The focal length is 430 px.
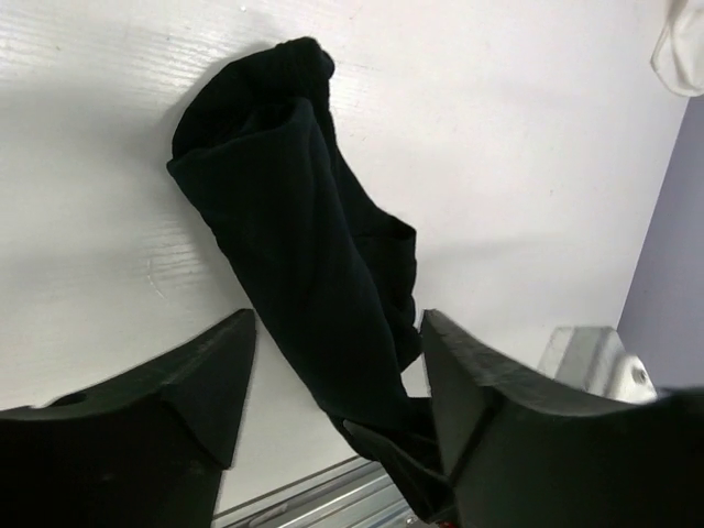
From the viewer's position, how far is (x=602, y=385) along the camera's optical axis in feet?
0.515

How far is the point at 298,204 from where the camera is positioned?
0.670ft

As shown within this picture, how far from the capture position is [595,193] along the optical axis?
49.5cm

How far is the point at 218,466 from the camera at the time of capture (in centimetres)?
10.6

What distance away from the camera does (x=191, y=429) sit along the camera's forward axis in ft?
0.292

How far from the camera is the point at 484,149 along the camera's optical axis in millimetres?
359

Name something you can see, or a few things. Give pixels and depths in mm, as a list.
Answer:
- black t-shirt [297, 253]: 217 mm
- desk [528, 132]: 387 mm

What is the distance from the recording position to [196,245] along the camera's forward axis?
24.1 cm

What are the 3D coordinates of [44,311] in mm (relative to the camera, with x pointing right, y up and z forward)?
(-151, -20, 206)

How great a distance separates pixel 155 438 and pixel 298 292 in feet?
0.520

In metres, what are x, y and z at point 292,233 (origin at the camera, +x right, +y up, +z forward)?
(-0.031, 0.018, 0.211)

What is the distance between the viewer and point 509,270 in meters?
0.437

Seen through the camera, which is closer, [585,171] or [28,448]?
[28,448]

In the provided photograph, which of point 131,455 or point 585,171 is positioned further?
point 585,171

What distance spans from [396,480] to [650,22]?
51.7 cm

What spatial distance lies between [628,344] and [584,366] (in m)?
0.652

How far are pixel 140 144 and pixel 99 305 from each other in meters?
0.085

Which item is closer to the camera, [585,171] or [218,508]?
[218,508]
